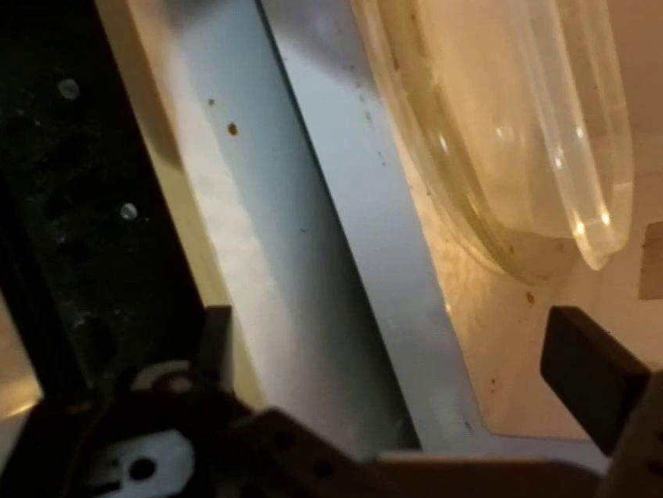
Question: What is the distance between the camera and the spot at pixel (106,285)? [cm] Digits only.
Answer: 27.3

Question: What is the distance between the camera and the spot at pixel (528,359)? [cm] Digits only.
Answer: 32.8

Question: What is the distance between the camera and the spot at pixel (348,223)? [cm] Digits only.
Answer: 26.4

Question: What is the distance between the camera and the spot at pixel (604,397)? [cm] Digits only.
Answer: 13.6

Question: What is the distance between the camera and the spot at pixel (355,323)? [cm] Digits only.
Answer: 32.2

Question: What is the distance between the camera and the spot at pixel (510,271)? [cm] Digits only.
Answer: 33.6

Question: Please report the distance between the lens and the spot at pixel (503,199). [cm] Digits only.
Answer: 27.3

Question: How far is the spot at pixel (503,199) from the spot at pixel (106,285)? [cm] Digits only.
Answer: 19.2

